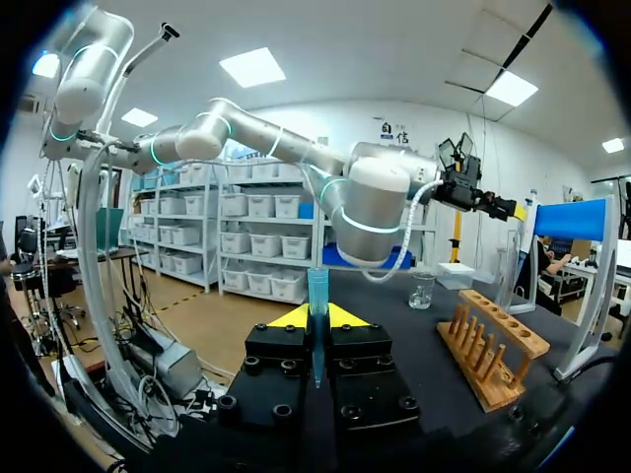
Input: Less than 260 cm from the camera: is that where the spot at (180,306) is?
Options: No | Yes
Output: Yes
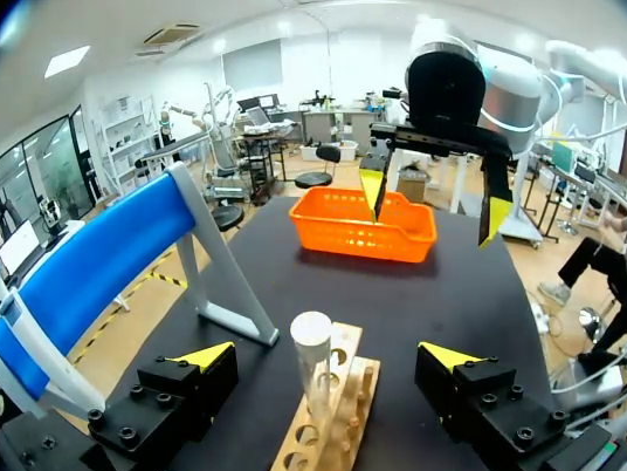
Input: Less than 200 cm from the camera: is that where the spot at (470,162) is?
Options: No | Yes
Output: No
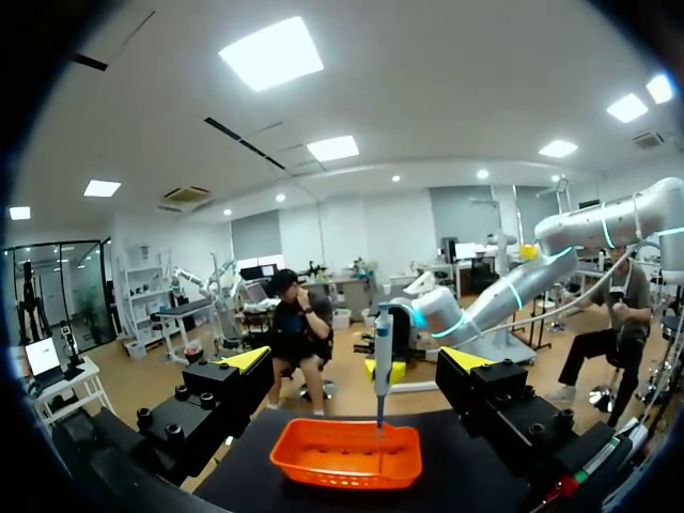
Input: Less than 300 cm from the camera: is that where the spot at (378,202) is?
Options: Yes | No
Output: No
